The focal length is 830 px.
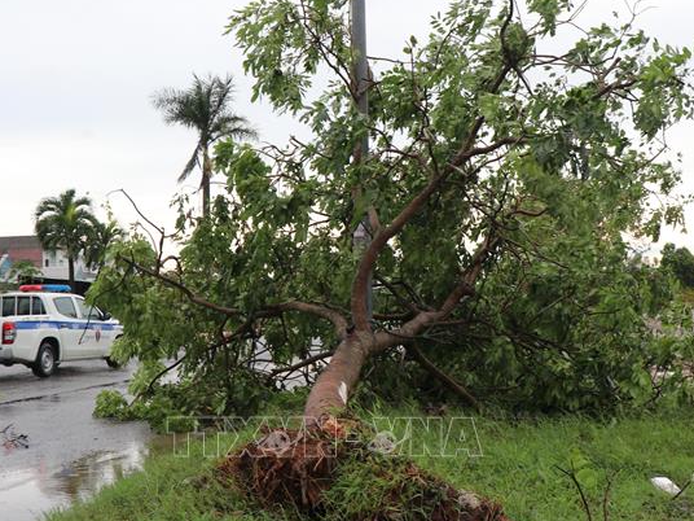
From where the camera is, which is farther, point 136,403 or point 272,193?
point 136,403

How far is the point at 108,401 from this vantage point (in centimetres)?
1071

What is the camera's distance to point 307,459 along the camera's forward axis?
4.54 m

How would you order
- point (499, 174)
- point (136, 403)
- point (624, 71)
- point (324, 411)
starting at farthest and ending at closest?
point (136, 403), point (499, 174), point (624, 71), point (324, 411)

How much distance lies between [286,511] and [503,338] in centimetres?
375

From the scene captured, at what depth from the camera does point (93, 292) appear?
287 inches

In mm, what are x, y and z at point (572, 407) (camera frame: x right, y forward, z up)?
(2123, 7817, -1382)

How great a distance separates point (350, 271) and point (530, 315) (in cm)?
180

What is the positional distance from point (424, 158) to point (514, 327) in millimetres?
1999

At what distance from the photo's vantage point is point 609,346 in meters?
7.80

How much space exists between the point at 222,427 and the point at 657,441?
395 cm

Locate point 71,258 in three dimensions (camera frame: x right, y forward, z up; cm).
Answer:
(-1591, 4732, 11)

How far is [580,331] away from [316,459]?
14.3 ft

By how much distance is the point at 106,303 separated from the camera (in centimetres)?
749

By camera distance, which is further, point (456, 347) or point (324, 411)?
point (456, 347)

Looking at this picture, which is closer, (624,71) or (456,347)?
(624,71)

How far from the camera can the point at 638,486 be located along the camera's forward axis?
550cm

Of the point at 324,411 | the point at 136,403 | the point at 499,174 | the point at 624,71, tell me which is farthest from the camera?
the point at 136,403

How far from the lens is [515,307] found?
26.8 ft

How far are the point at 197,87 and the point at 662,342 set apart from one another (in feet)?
96.5

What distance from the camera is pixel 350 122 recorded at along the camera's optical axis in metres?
6.80

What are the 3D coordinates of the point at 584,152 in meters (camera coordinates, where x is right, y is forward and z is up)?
(1.64, 5.73, 0.74)

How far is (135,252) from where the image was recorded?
7480 mm
